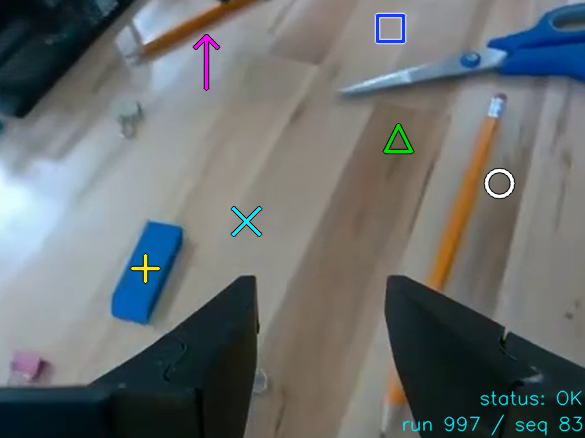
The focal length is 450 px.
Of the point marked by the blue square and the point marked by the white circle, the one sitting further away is the point marked by the blue square.
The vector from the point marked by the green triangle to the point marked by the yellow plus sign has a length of 15.0 centimeters.
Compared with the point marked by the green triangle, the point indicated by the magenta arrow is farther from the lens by 7.0 centimeters.
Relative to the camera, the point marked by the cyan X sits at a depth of 23.1 centimeters.
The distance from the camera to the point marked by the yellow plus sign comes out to 21.9 centimeters.
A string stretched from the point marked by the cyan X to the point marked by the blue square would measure 17.0 centimeters.
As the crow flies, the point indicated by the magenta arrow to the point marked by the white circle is 22.0 centimeters.
